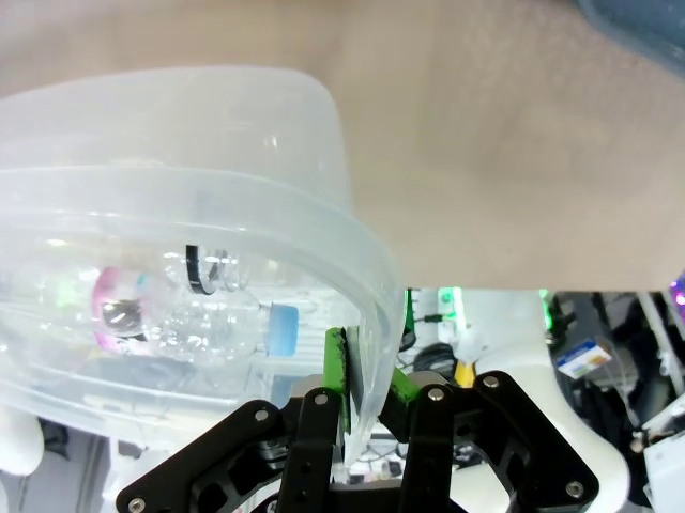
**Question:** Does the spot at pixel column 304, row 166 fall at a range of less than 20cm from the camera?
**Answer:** no

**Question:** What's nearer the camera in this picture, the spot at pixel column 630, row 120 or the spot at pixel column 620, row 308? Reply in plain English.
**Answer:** Depth-wise, of the spot at pixel column 630, row 120 and the spot at pixel column 620, row 308, the nearer is the spot at pixel column 630, row 120.

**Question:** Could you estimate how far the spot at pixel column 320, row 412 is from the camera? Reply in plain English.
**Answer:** The spot at pixel column 320, row 412 is at a depth of 9.8cm.

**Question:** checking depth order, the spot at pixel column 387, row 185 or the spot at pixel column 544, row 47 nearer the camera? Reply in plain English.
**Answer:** Of the spot at pixel column 387, row 185 and the spot at pixel column 544, row 47, the camera is closer to the spot at pixel column 544, row 47.

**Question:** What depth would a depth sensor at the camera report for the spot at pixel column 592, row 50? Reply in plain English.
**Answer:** The spot at pixel column 592, row 50 has a depth from the camera of 20.3cm.

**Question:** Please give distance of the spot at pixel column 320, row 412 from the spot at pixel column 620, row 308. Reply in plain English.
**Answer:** Going straight from the spot at pixel column 320, row 412 to the spot at pixel column 620, row 308 covers 238.2cm.

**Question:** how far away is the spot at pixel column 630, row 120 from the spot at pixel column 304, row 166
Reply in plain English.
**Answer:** The segment joining the spot at pixel column 304, row 166 and the spot at pixel column 630, row 120 has a length of 27.1cm.

